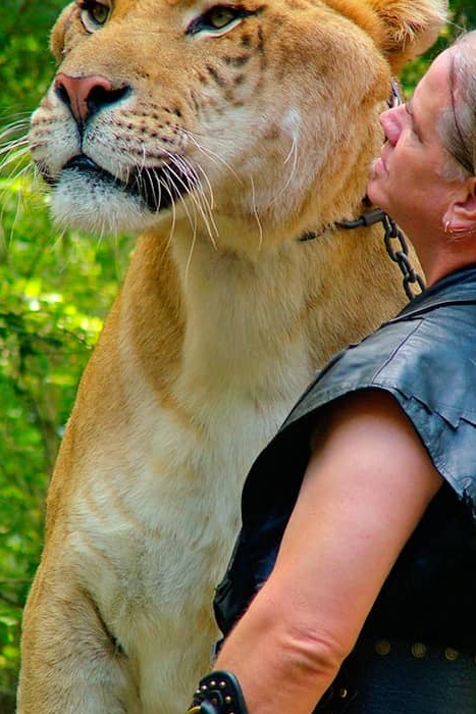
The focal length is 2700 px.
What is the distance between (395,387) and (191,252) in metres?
2.21

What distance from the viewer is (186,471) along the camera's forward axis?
6.73 meters

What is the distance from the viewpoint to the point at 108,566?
6.70 metres

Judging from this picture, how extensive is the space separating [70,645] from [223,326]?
89 centimetres

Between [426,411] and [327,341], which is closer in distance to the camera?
[426,411]

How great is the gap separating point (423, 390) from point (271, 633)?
0.46 metres

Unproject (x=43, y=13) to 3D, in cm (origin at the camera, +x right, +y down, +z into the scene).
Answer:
(-105, -185, 1459)

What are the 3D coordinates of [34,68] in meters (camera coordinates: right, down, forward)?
(-1.16, -1.65, 15.45)

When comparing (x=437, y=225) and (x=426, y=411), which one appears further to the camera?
(x=437, y=225)

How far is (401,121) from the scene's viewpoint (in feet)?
17.2

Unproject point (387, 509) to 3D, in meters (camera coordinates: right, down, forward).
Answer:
(0.23, 0.23, 4.09)

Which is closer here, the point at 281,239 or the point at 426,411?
the point at 426,411

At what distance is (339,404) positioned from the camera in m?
4.32

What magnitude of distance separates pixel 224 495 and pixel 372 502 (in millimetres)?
2550

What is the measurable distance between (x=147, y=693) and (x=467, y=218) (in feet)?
8.16

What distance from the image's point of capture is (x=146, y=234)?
23.1ft

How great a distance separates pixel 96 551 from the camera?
674cm

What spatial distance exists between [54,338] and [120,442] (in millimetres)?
4525

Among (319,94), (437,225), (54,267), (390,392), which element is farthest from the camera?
(54,267)

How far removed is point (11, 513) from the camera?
1714 centimetres

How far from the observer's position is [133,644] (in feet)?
22.3

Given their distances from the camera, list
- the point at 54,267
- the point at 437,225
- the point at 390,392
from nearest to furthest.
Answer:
the point at 390,392, the point at 437,225, the point at 54,267

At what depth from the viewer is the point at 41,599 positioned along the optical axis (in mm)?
6964
